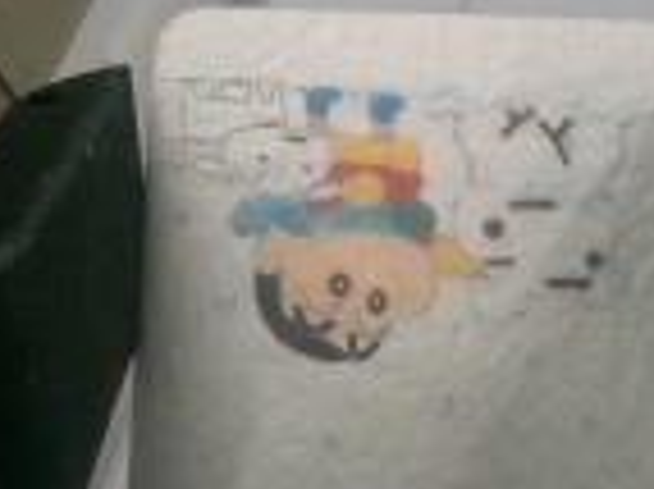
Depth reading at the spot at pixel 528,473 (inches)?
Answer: 3.4
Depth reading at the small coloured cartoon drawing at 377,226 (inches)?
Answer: 3.6
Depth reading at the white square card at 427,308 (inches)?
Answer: 3.5
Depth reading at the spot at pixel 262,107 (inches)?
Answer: 3.6
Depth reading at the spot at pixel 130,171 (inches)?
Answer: 3.6
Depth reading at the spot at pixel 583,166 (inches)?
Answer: 3.5
